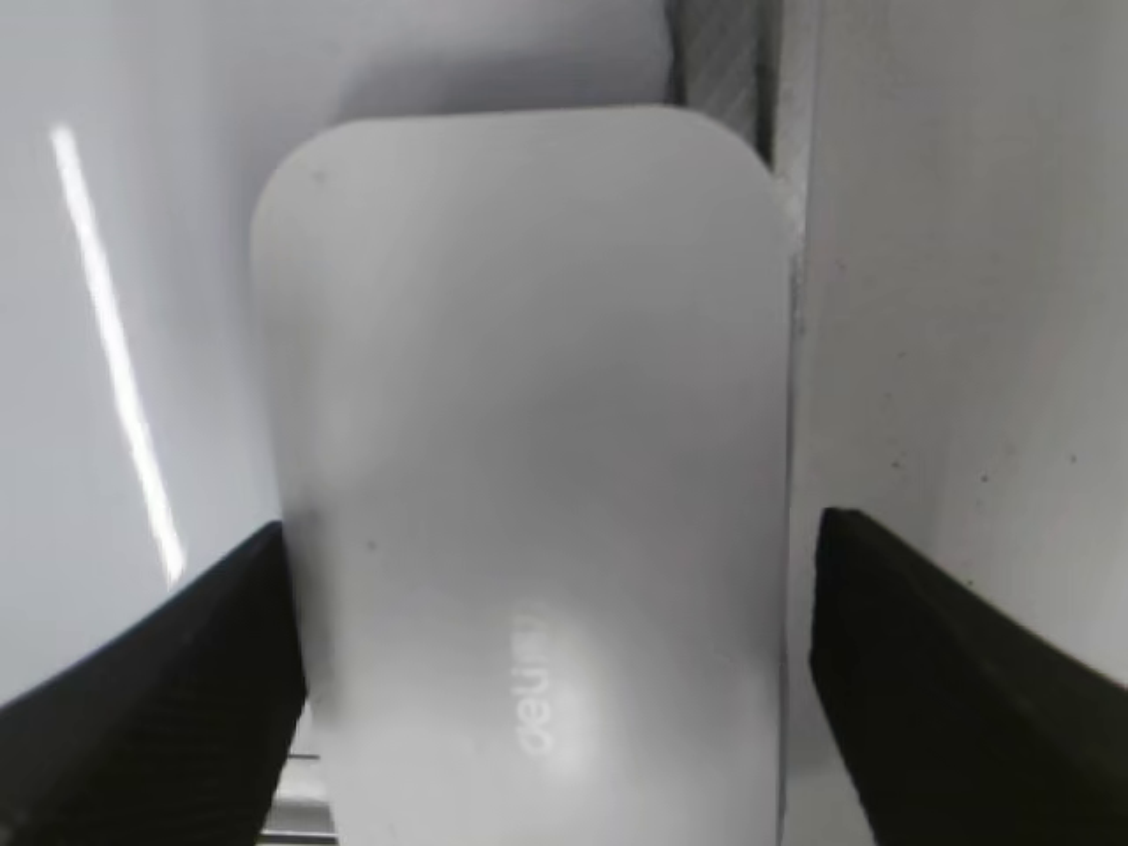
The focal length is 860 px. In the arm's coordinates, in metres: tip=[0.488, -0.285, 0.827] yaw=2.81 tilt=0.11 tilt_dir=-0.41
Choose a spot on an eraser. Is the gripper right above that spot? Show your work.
Eraser: at (531, 478)
Where the gripper would land: (559, 572)
Gap right in the picture ~ -0.003 m
Gap up in the picture ~ 0.019 m
Picture right, in the arm's axes = (cos(yaw), sin(yaw)) = (cos(2.81), sin(2.81)) = (-0.946, 0.326)
Picture up, in the arm's axes = (-sin(yaw), cos(yaw)) = (-0.326, -0.946)
Move = gap right * picture right + gap up * picture up = -0.003 * (-0.946, 0.326) + 0.019 * (-0.326, -0.946) = (-0.003, -0.019) m
Goal = tip + move = (0.488, -0.285) + (-0.003, -0.019) = (0.485, -0.304) m
Distance to move = sqrt((-0.003)**2 + (-0.019)**2) = 0.019 m
Lined up (within 0.02 m)? 0.019 < 0.02, so yes
